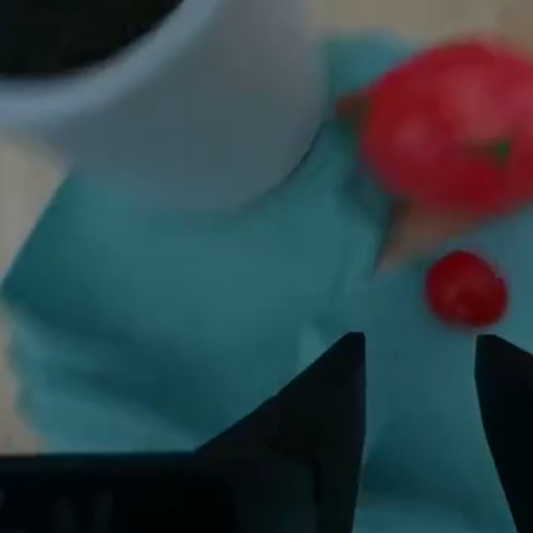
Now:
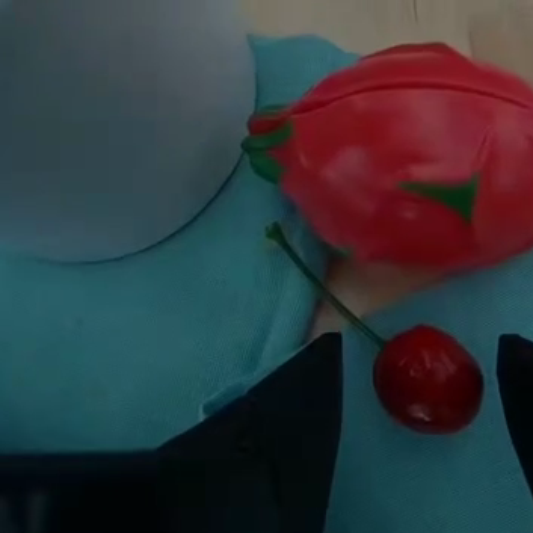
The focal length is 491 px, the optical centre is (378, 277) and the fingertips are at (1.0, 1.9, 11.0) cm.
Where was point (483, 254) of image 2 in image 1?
[515, 196]
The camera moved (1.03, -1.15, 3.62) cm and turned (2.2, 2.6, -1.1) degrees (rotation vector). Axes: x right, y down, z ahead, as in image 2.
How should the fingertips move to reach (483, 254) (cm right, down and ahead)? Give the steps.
Match in image 1: (515, 196)
Lens distortion: small
With the camera's turn undone = (515, 196) rotated by (-2.2, -2.6, 1.1) degrees = (492, 218)
Shift in y = 218 - 254 = -36 px
Pixels from centre = 218 - 277 = -59 px
Depth = (focal length * move down - pixels from centre * move ahead) / shift = (491 * (-1.15) - (-59) * 3.62) / (-36) = (-564.65 - (-213.58)) / (-36) = -351.07 / (-36) = 9.8 cm
Right of the camera = (x - centre x) * depth / focal length = (483 - 378) * 9.8 / 491 = 2.1 cm
Down from the camera = (y - centre y) * depth / focal length = (254 - 277) * 9.8 / 491 = -0.5 cm
Offset = (right, down, depth) - fingertips = (2.1, -0.5, 9.8) - (1.0, 1.9, 11.0) = (1.1, -2.4, -1.2) cm
Between the fingers? no
